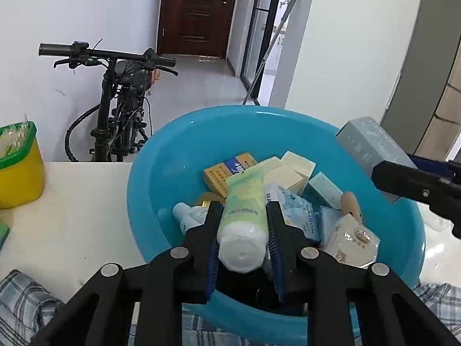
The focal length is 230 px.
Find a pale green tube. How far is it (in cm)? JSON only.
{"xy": [245, 195], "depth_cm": 12.1}
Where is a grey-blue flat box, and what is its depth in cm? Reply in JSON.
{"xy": [371, 142], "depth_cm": 14.1}
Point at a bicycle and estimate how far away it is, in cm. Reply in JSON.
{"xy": [120, 103], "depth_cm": 102.7}
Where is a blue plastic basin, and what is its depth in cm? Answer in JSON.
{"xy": [154, 164], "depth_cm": 23.2}
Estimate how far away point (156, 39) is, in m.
3.378
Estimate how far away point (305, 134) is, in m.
0.382
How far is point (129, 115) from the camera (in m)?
1.117
